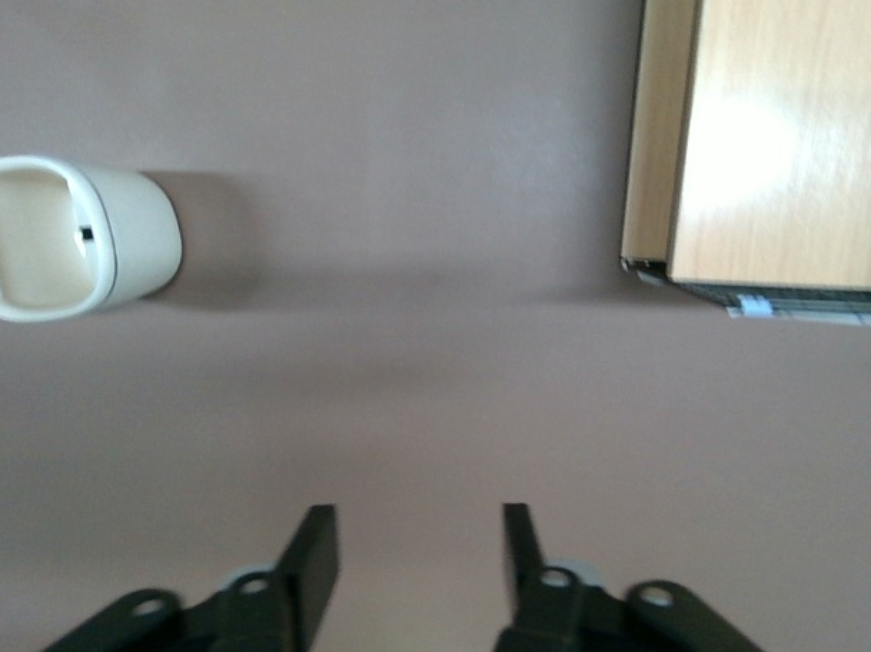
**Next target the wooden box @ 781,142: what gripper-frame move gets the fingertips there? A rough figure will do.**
You'd move 227 mm right, 150 mm up and 237 mm forward.

